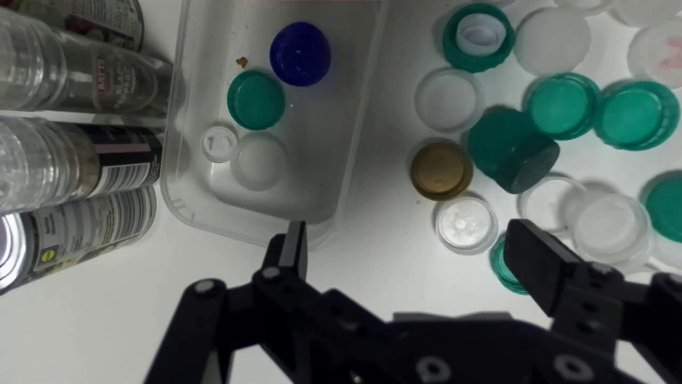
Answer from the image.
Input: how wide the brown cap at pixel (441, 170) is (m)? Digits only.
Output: 0.040
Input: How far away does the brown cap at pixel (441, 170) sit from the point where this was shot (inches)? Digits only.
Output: 9.6
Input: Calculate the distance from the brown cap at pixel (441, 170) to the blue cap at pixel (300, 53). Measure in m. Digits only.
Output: 0.123
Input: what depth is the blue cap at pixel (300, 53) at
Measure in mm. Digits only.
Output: 244
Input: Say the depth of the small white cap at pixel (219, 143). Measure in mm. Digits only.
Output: 264
